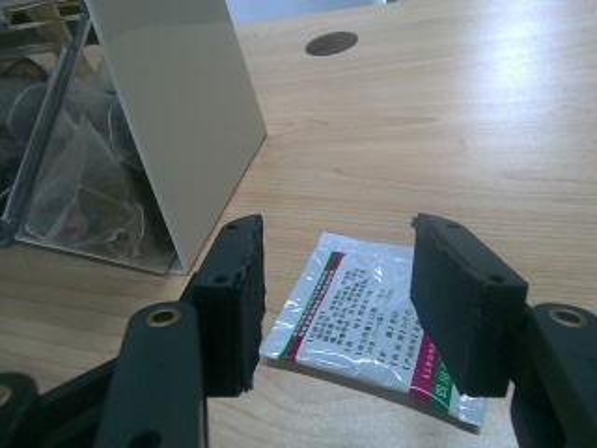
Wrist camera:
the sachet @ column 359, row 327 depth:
160 mm
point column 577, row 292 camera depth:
159 mm
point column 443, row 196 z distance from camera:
209 mm
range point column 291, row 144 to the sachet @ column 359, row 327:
151 mm
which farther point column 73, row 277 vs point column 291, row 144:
point column 291, row 144
